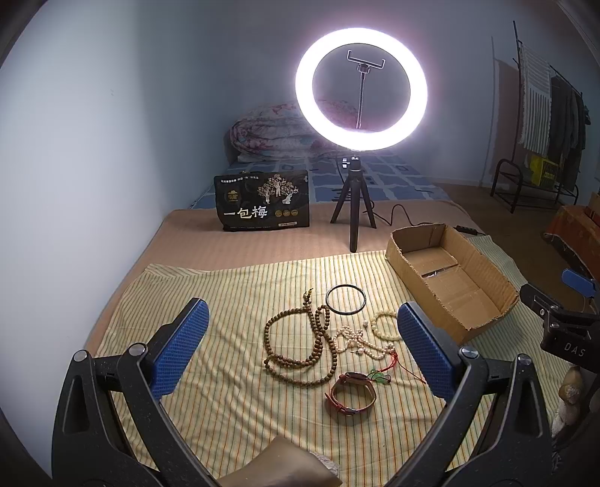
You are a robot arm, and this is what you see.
(1) Find out if point <282, 428> is farther than 3.9 inches from the camera
(yes/no)
Solution: yes
(2) Say the depth of point <255, 380>. [inches] Digits only.
Solution: 10.5
(3) What depth would a depth sensor at the camera report for point <266, 252> in inches? Digits only.
Solution: 20.2
(4) What's the z-distance of point <182, 61> from the camera in inches? Digits only.
Solution: 23.7
(5) distance from camera to point <385, 366> in inches? Digits only.
Solution: 10.7
(6) Nearer to camera: point <458, 164>, or point <282, 152>?
Solution: point <282, 152>
(7) Give the 3D distance separating point <458, 164> and point <385, 366>. [inches] Digits only.
Solution: 81.4
